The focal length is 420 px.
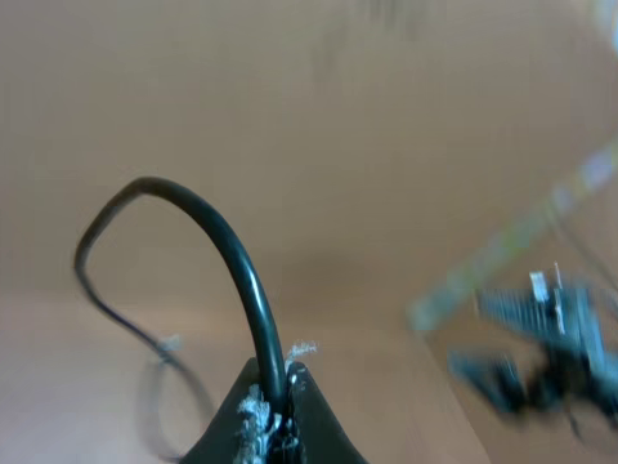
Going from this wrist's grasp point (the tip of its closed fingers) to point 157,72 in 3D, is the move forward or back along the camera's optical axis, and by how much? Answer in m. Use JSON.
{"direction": "forward", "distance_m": 0.399}

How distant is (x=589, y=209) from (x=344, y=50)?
66.0 centimetres

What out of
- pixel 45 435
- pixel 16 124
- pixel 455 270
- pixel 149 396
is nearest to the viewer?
pixel 16 124

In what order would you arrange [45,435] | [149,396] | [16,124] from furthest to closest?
[149,396] → [45,435] → [16,124]

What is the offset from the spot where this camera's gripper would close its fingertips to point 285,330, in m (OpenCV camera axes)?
(-0.045, 0.174, 0.787)

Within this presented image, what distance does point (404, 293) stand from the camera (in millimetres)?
1079

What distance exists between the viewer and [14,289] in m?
0.624

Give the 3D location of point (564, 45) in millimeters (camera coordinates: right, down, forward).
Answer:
(393, -287, 664)

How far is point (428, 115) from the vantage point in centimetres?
67.7

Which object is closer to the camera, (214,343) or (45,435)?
(45,435)

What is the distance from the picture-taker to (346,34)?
537 mm

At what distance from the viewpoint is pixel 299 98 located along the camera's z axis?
581 mm

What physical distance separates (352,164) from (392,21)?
0.227 metres

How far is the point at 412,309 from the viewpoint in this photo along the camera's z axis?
3.794ft

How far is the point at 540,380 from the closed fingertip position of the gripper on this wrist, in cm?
37.6

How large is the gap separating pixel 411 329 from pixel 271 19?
2.884ft

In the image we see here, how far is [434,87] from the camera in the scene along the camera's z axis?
0.642m

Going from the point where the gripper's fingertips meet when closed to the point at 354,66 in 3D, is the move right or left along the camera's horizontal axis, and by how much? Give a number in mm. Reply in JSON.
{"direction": "right", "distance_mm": 68}

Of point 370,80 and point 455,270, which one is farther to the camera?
point 455,270

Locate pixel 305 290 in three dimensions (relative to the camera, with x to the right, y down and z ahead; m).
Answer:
(-0.009, 0.130, 0.928)

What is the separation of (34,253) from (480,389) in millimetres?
644

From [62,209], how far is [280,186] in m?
0.329

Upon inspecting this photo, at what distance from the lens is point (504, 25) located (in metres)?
0.602

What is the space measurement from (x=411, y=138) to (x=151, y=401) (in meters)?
0.589

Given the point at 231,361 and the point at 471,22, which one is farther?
the point at 231,361

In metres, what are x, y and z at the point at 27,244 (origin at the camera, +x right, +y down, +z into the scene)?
(-0.429, 0.019, 0.608)

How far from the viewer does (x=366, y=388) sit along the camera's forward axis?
89.4 centimetres
